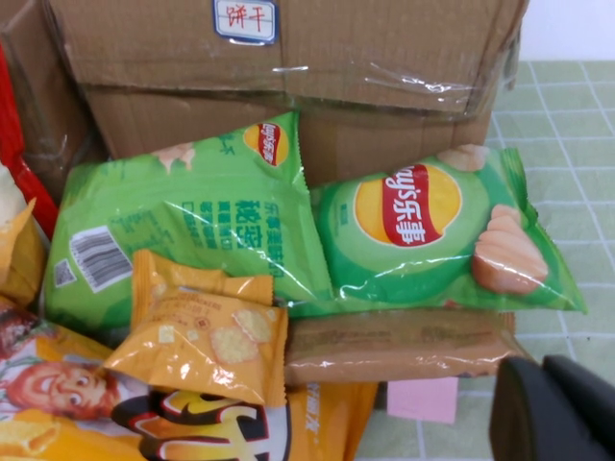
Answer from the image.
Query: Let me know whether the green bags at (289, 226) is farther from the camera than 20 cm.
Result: yes
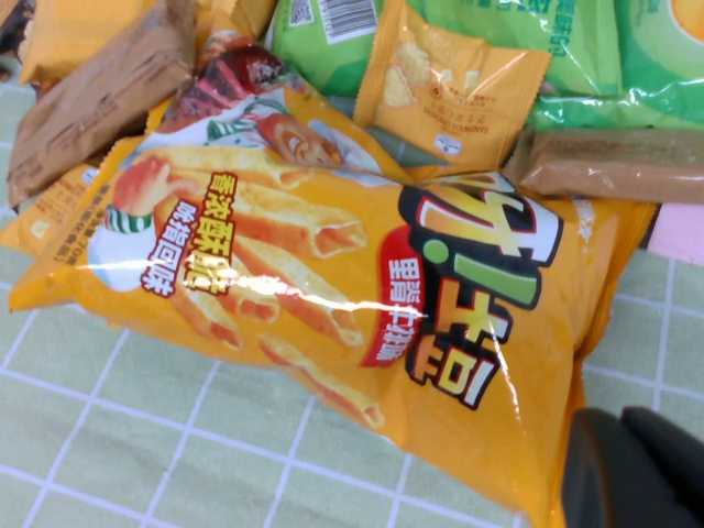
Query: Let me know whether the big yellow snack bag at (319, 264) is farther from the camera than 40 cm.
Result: no
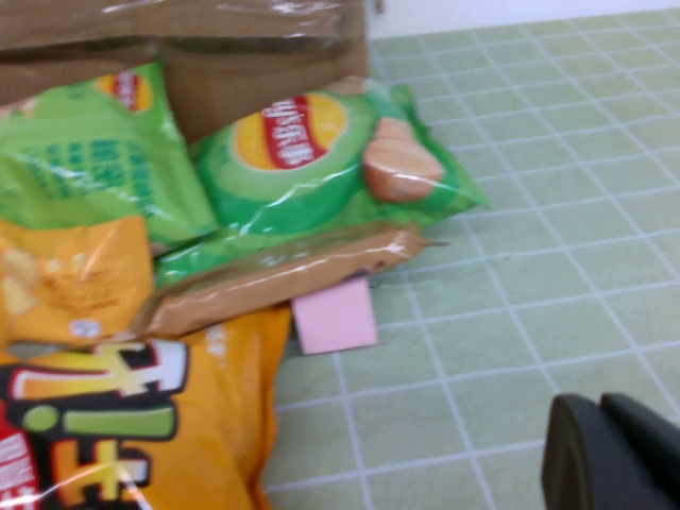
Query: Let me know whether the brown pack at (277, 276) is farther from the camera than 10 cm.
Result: yes
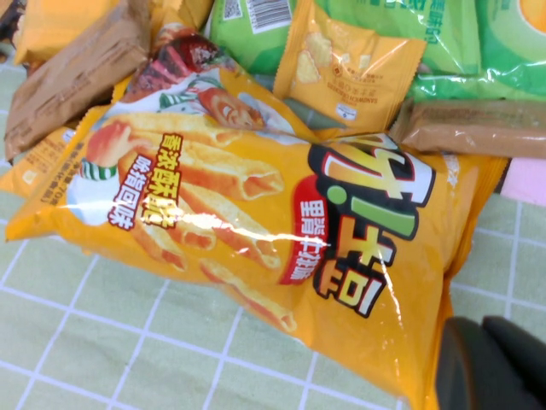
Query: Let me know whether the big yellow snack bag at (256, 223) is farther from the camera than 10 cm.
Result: yes
